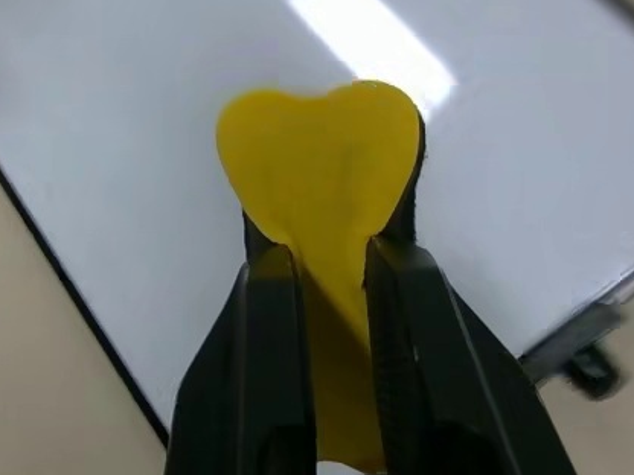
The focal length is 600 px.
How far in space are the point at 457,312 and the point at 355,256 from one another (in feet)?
0.088

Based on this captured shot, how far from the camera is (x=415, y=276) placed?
7.9 centimetres

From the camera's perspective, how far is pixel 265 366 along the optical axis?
0.068 m

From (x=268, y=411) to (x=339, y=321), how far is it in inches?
1.46

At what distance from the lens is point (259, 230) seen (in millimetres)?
102

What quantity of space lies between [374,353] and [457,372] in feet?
0.085

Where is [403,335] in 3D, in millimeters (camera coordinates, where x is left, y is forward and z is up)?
(-10, 76, -12)

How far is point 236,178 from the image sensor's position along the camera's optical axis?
0.103 meters

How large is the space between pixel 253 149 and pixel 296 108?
0.40 inches

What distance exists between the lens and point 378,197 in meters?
0.101

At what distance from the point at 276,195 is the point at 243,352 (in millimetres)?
38

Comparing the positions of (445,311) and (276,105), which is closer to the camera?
(445,311)

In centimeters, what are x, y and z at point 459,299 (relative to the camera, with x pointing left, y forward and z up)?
(-1.8, 7.8, -0.8)

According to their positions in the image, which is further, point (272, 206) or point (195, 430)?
point (272, 206)

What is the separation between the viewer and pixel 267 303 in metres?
0.076

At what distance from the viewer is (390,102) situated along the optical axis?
102 millimetres

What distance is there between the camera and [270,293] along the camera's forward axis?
7.7 centimetres

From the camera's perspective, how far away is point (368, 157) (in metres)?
0.102

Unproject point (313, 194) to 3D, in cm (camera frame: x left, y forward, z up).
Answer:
(0.1, 10.2, 0.7)

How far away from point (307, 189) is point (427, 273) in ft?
0.099

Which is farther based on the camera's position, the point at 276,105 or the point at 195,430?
the point at 276,105
